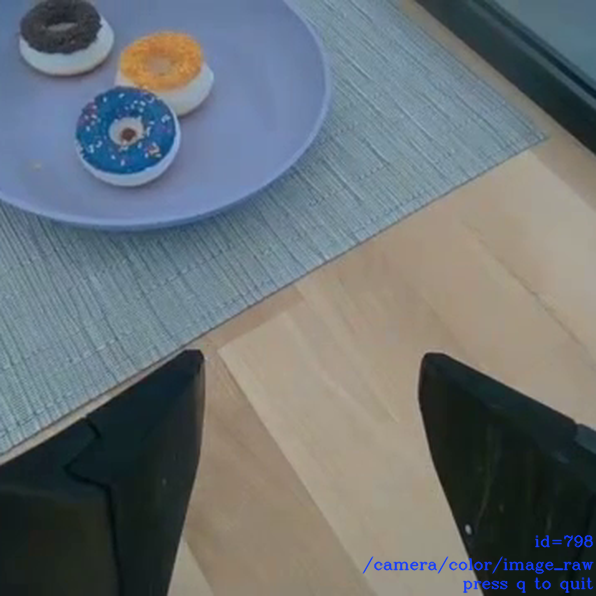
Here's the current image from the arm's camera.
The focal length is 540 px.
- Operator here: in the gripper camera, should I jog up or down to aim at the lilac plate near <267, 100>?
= up
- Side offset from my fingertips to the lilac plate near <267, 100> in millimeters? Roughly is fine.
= 10 to the left
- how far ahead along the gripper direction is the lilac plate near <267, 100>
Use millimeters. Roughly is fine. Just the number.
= 218
